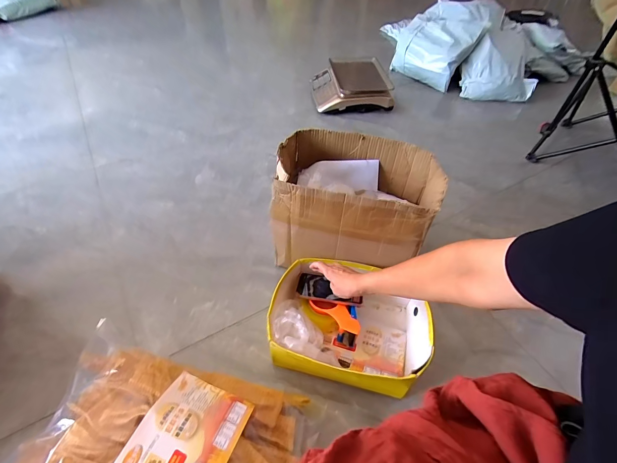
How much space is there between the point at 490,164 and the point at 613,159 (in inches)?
17.45

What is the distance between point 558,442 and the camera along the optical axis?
30.0cm

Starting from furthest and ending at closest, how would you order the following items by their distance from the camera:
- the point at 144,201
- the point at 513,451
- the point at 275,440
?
the point at 144,201 > the point at 275,440 > the point at 513,451

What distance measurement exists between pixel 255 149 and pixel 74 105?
767mm

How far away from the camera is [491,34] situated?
1.467 metres

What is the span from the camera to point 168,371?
538 mm

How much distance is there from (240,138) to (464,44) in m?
1.155

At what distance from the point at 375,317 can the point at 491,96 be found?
128.1cm

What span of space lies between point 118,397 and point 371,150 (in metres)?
0.706

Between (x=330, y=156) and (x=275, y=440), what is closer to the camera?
(x=275, y=440)

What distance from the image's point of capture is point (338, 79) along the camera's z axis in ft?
4.669

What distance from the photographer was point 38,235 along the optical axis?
89.4 cm

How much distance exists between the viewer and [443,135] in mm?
1303

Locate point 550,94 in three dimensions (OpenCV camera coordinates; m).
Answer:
(1.140, -0.646, 1.489)

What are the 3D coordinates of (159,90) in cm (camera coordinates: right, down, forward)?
(-67.5, -63.6, 142.5)

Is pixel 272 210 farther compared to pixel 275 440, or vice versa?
pixel 272 210

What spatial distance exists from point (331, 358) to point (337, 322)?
0.077 m

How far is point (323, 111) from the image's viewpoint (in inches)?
53.66

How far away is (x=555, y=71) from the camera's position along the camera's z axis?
151.2 cm

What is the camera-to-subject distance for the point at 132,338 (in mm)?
711

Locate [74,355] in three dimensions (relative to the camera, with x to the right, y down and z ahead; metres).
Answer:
(-0.508, 0.269, 0.686)

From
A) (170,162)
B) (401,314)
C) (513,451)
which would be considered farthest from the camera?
(170,162)

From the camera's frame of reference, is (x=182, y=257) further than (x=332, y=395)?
Yes
